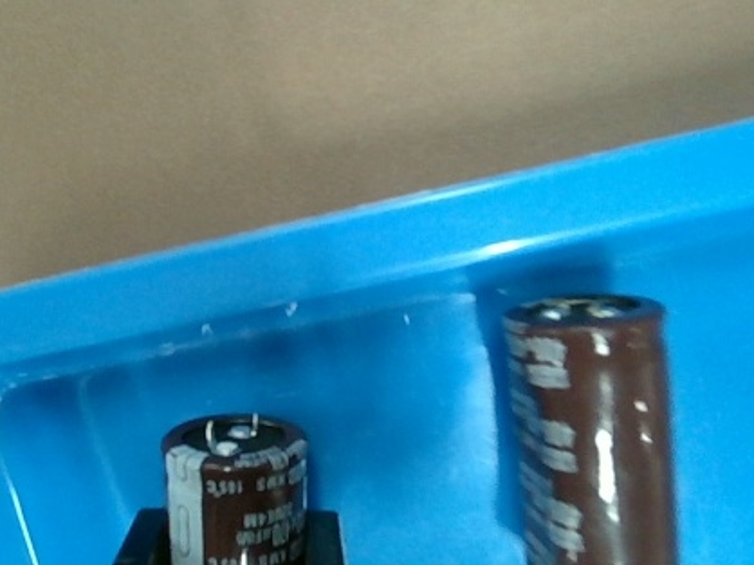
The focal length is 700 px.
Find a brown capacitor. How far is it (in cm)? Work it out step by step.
Position in the image: (588, 361)
Edge pixels: (520, 466), (669, 456)
Size in the image = √((669 - 520)² + (466 - 456)²) = 149 px
True size ≈ 2.7 cm
Distance = focal length × true size / size in the image = 700 × 2.7 / 149 = 12.7 cm
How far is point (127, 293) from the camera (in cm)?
13.3
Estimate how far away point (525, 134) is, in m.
0.150
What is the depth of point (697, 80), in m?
0.144
